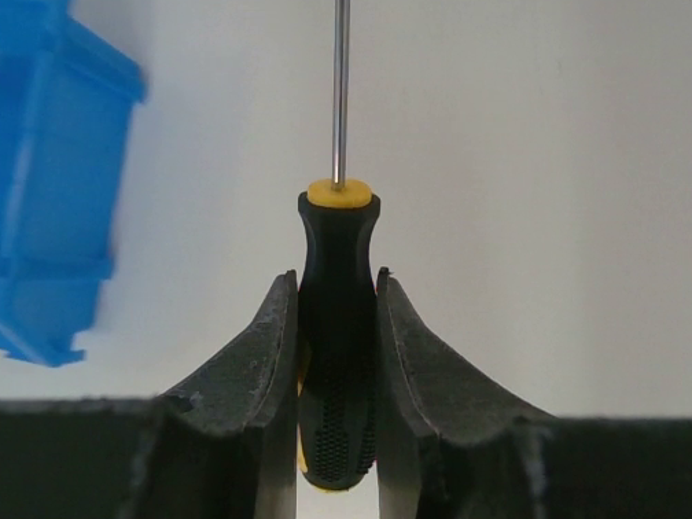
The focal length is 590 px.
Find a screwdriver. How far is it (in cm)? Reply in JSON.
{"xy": [339, 206], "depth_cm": 12.7}
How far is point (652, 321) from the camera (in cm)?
37.7
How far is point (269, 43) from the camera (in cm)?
44.5
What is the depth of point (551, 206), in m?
0.396
